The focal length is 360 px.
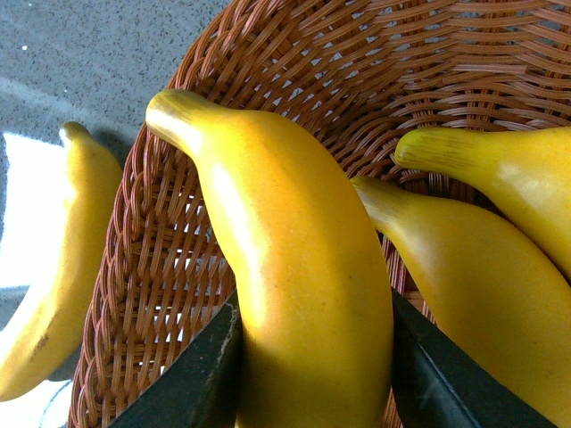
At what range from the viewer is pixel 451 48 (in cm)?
13.2

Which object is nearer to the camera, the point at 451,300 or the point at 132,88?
the point at 451,300

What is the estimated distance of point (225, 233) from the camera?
0.274 feet

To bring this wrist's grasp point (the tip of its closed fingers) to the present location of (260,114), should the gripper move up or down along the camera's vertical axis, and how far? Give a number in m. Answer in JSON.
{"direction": "up", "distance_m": 0.049}

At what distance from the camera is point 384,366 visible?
7.5 cm

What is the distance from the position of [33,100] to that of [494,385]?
345 mm

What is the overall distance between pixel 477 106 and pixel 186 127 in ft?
0.377

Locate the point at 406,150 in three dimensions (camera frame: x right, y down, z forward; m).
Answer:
(0.042, -0.024, 0.123)

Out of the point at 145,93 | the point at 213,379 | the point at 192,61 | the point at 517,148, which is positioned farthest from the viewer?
the point at 145,93

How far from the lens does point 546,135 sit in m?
0.106

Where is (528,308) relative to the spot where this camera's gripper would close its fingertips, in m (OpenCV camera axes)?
(0.062, 0.003, 0.000)

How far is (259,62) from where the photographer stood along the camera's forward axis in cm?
13.5

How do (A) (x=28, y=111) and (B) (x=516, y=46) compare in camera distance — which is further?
(A) (x=28, y=111)

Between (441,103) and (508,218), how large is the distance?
5.7 centimetres

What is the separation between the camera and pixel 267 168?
3.14 inches

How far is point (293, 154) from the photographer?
0.082 meters

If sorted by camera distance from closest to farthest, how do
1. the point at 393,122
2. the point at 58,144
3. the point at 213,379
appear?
the point at 213,379, the point at 393,122, the point at 58,144

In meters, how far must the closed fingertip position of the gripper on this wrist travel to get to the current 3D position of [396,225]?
0.046

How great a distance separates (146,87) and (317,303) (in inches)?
8.37

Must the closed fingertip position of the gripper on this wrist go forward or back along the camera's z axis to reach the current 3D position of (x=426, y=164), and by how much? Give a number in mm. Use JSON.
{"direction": "forward", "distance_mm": 23}

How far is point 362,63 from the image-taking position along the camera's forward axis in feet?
0.467

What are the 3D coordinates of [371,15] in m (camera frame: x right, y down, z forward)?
(0.031, -0.073, 0.127)

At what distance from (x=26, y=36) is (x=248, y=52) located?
27.4 cm

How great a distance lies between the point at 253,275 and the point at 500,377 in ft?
0.263

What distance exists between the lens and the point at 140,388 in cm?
15.2

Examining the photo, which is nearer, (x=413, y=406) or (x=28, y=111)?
(x=413, y=406)

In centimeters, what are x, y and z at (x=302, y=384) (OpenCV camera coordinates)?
(0.3, 3.3, 7.0)
